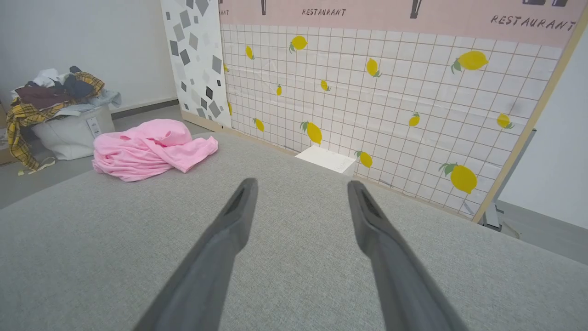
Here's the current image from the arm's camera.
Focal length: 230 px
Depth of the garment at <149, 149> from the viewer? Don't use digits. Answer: Four hundred eight millimetres
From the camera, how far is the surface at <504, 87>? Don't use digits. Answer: Five hundred ninety-four millimetres
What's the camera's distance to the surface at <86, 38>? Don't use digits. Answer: One thousand three hundred forty-eight millimetres
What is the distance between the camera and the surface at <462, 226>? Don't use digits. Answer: Three hundred thirty-one millimetres
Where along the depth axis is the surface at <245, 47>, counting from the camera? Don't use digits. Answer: One thousand fifty millimetres
